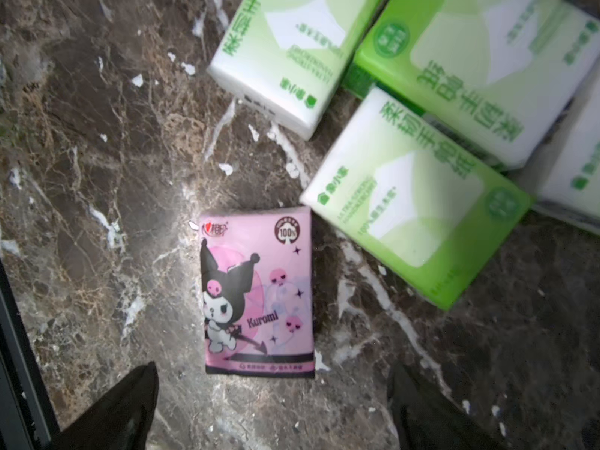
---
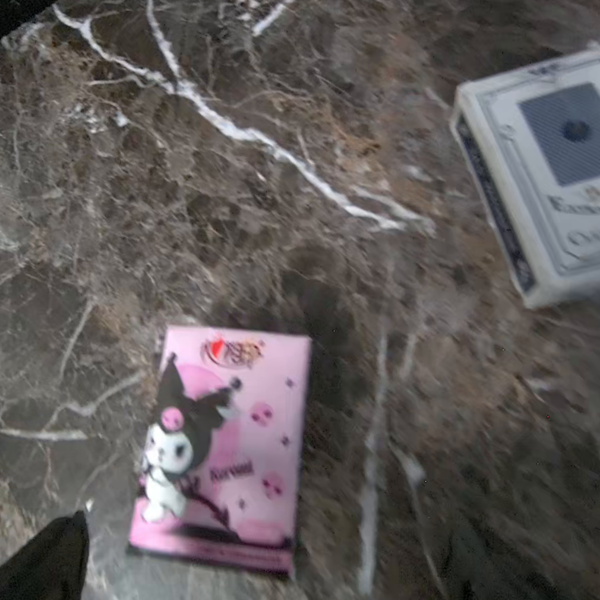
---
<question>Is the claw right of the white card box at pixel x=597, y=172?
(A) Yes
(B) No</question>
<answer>B</answer>
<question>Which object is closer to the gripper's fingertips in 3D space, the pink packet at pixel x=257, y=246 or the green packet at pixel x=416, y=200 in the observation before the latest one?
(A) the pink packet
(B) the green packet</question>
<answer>A</answer>
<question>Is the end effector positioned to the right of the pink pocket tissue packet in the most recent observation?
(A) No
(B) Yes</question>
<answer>B</answer>
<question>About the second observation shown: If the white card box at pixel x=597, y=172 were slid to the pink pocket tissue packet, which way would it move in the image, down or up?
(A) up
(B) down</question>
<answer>B</answer>
